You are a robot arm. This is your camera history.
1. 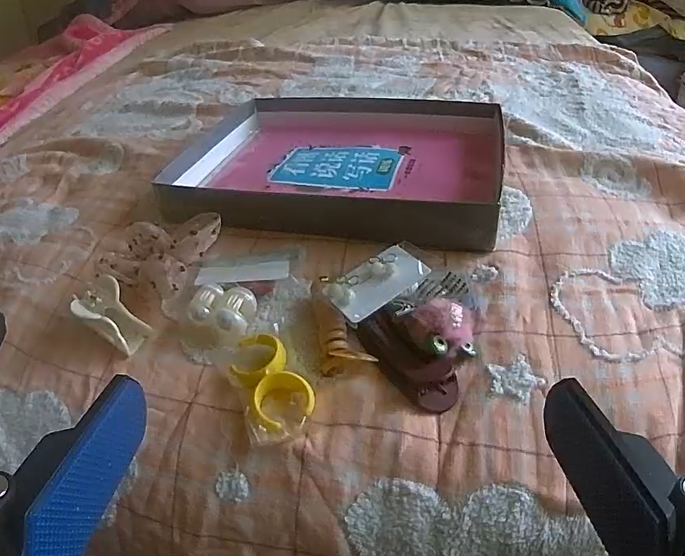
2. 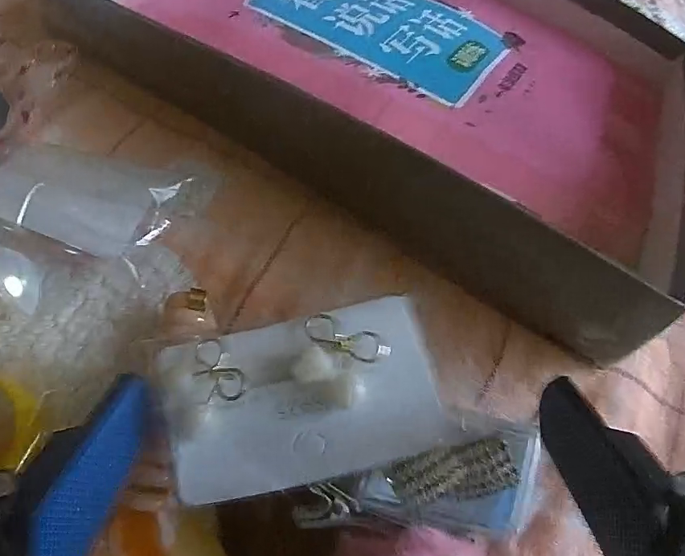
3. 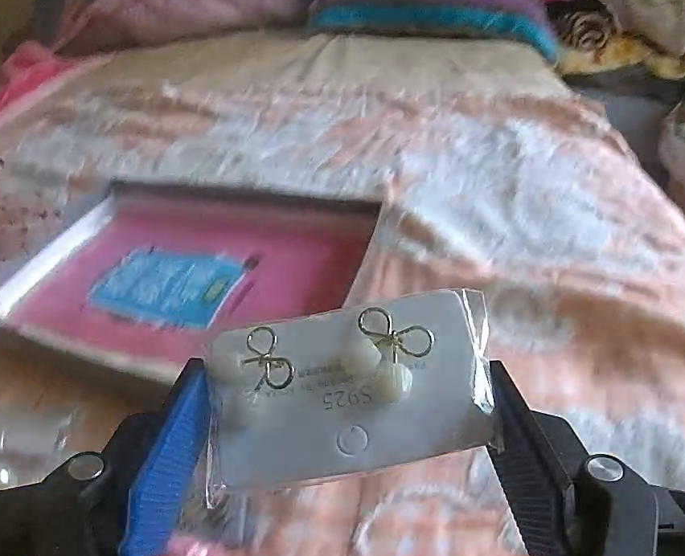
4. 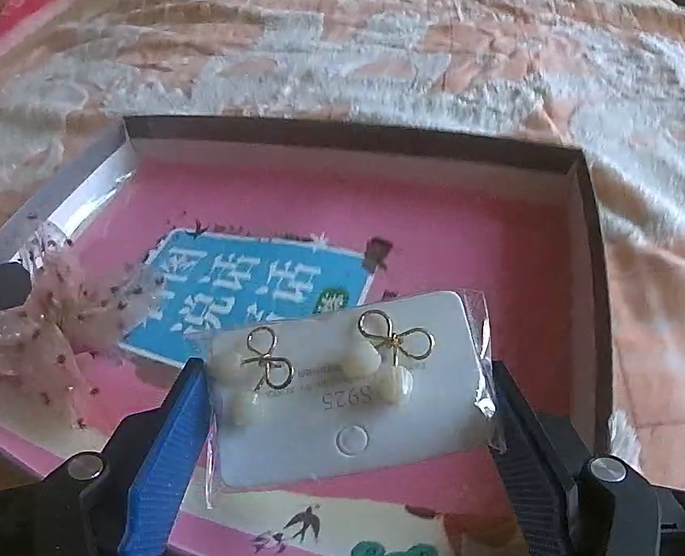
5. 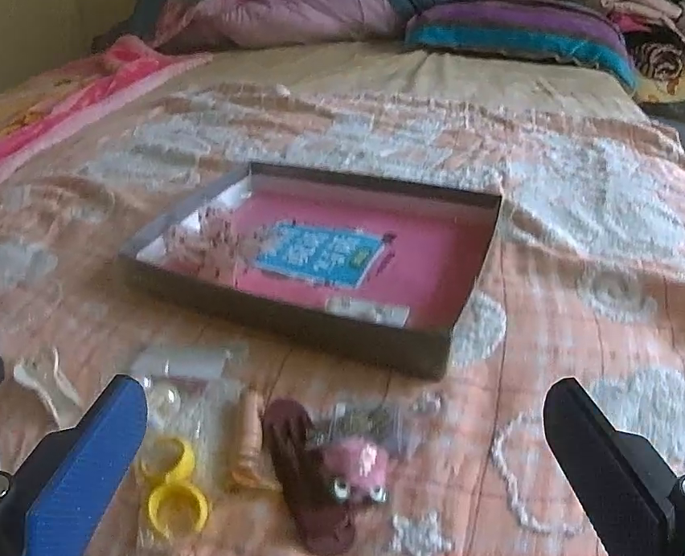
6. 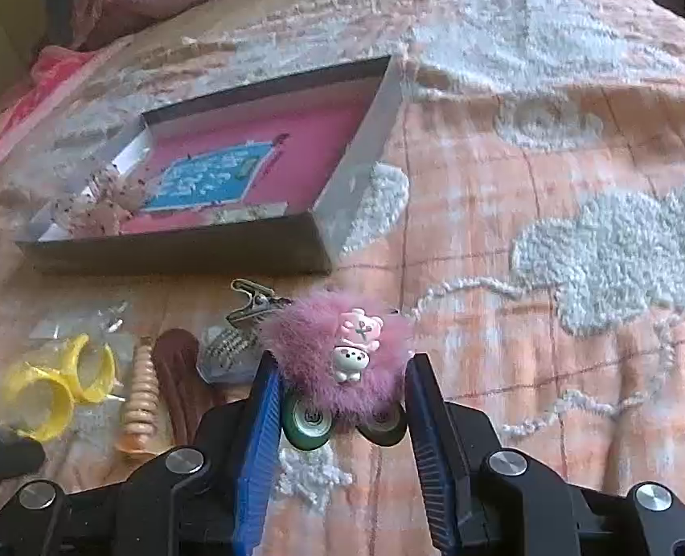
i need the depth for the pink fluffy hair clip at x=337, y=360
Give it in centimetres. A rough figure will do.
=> about 11 cm
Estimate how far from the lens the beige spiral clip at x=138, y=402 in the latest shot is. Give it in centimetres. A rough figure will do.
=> about 25 cm
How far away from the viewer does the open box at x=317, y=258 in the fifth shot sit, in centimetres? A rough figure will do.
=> about 45 cm
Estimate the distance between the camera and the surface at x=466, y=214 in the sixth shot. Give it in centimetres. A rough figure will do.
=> about 28 cm
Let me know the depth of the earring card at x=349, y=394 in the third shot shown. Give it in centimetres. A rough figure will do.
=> about 11 cm
